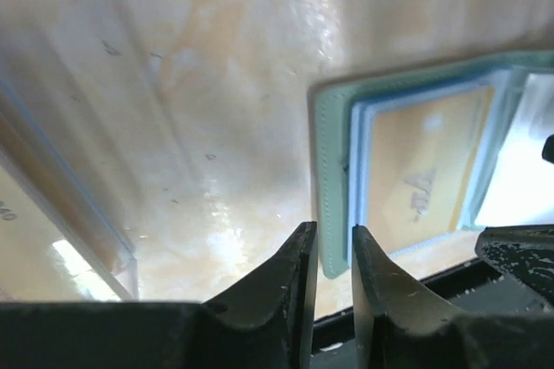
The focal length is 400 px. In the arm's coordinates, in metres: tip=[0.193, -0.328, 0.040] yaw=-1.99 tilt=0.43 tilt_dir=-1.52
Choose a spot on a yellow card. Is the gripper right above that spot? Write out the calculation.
Yellow card: pixel (424, 134)
Spot straight below the gripper: (305, 190)
Gap right in the image ≈ 0.050 m
Gap up in the image ≈ 0.020 m
Image right, in the arm's axes = (cos(yaw), sin(yaw)) = (cos(-1.99), sin(-1.99)) = (-0.407, -0.913)
Image up, in the arm's axes = (-sin(yaw), cos(yaw)) = (0.913, -0.407)
Move = gap right × image right + gap up × image up = 0.050 × (-0.407, -0.913) + 0.020 × (0.913, -0.407) = (-0.002, -0.054) m
Goal = tip + move = (0.193, -0.328) + (-0.002, -0.054) = (0.191, -0.382) m
Distance to move = √((-0.002)² + (-0.054)²) = 0.054 m
Lined up (within 0.02 m)? 0.054 ≥ 0.02, so no
